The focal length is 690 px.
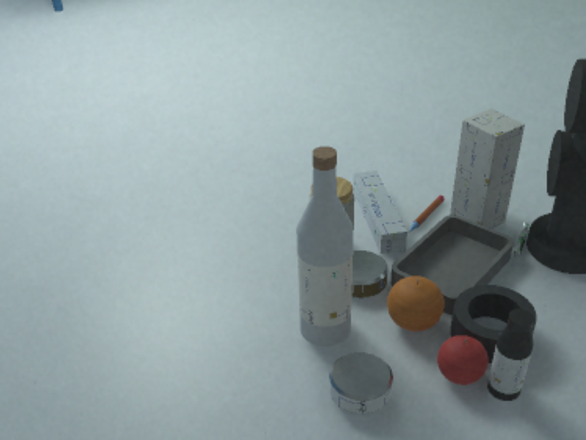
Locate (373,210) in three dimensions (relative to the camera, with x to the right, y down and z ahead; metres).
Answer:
(0.141, -0.016, 1.199)

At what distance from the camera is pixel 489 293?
1.004 meters

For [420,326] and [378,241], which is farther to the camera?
[378,241]

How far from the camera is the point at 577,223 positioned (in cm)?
107.8

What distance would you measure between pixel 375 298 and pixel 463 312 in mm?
152

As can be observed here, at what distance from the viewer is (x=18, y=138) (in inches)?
60.48

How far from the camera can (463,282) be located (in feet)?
3.585

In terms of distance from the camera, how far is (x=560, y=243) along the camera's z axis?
1113 millimetres

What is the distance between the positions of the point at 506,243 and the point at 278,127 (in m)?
0.607

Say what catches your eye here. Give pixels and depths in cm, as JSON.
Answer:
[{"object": "box", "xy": [486, 168], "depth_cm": 112.3}, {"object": "bottle", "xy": [511, 356], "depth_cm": 85.2}, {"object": "tray", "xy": [455, 257], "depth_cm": 114.5}, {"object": "can", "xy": [368, 274], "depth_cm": 106.7}]

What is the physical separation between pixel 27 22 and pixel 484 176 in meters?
1.571

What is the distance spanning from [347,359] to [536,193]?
585 millimetres

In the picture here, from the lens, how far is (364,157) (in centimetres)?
142.3

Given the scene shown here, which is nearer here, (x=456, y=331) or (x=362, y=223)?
(x=456, y=331)

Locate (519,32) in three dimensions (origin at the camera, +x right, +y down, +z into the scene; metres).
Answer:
(0.626, -0.517, 1.937)

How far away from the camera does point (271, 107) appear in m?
1.618

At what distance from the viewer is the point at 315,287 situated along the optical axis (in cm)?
93.0

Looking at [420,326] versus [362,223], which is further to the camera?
[362,223]
